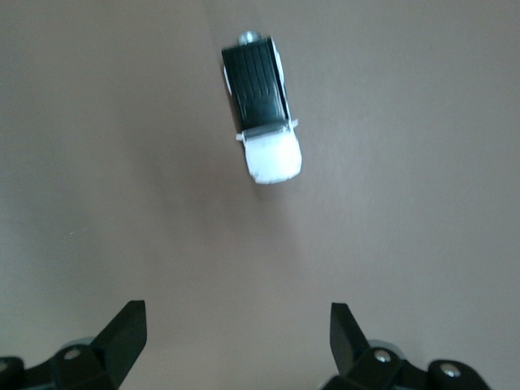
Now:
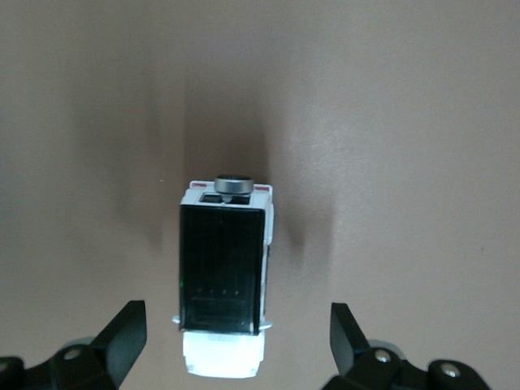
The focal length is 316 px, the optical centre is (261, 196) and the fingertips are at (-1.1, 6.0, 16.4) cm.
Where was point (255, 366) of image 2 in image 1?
[298, 162]
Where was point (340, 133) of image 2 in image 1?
out of view
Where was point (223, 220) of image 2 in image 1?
[247, 52]
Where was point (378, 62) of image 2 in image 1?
out of view
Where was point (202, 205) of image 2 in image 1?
[233, 47]
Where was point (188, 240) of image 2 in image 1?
[230, 71]
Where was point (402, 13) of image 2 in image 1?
out of view
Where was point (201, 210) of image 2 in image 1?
[233, 51]
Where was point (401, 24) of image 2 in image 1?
out of view
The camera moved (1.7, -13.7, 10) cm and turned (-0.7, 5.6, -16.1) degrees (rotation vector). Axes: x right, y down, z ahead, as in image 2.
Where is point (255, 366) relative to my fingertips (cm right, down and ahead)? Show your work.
Match in image 1: (298, 162)
Lens distortion: small
Corrected for the turn = (298, 162) rotated by (0.7, -5.6, 16.1) degrees = (276, 166)
Shift in y = 166 - 366 = -200 px
Pixels from centre = 166 - 196 = -30 px
Depth = (focal length * move down - pixels from centre * move ahead) / shift = (316 * (-13.7) - (-30) * 10) / (-200) = (-4329.2 - (-300)) / (-200) = -4029.2 / (-200) = 20.1 cm
Right of the camera: about -0.4 cm
Down from the camera: about 11.0 cm
Offset = (right, down, depth) - fingertips = (-0.4, 11.0, 20.1) - (-1.1, 6.0, 16.4) = (0.7, 5.0, 3.7) cm
Is that point where the fingertips would close? no
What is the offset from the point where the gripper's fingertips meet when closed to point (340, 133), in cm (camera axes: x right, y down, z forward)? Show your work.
Match in image 1: out of view, so can't triangulate
Estimated depth: about 19.9 cm
Right of the camera = (x - centre x) * depth / focal length = (340 - 261) * 19.9 / 316 = 5.0 cm
Down from the camera = (y - centre y) * depth / focal length = (133 - 196) * 19.9 / 316 = -4.0 cm
Offset = (right, down, depth) - fingertips = (5.0, -4.0, 19.9) - (-1.1, 6.0, 16.4) = (6.1, -10.0, 3.5) cm
Is that point where the fingertips would close? no
